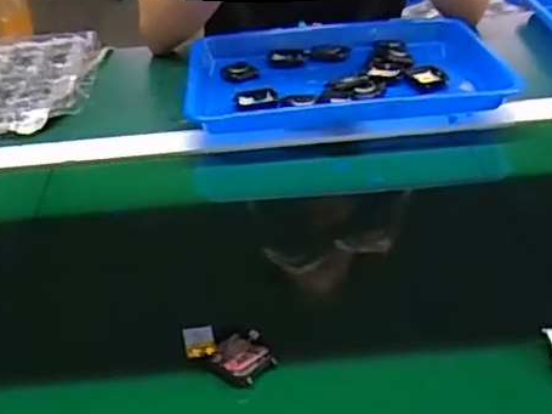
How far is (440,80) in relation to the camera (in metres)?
0.74

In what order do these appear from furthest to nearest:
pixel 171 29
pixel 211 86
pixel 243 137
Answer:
pixel 171 29, pixel 211 86, pixel 243 137

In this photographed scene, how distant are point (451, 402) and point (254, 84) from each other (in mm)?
427

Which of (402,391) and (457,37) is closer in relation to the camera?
(402,391)

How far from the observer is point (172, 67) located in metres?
0.92

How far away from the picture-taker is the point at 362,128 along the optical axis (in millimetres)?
704

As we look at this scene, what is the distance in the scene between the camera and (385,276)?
99.4 cm

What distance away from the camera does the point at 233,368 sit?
0.44 metres

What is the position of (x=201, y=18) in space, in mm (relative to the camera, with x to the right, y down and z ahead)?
(-95, -242, 905)

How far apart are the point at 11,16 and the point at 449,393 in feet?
5.55

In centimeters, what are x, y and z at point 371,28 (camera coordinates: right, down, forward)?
(11.5, -21.5, 86.0)

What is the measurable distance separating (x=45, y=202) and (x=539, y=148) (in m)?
0.49

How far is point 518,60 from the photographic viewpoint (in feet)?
3.15

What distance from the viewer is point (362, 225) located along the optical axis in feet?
3.20

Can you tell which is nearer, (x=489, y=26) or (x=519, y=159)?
(x=519, y=159)

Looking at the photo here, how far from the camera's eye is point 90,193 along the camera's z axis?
27.70 inches

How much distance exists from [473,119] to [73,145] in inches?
15.98

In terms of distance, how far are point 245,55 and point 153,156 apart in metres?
0.21

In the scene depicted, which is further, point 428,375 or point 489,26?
point 489,26

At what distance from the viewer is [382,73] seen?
76.4cm

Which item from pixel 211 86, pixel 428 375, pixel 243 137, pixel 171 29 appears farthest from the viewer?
pixel 171 29

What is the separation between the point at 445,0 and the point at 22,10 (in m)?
1.32

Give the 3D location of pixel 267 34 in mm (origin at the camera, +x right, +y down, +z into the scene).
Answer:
(-11, -207, 852)
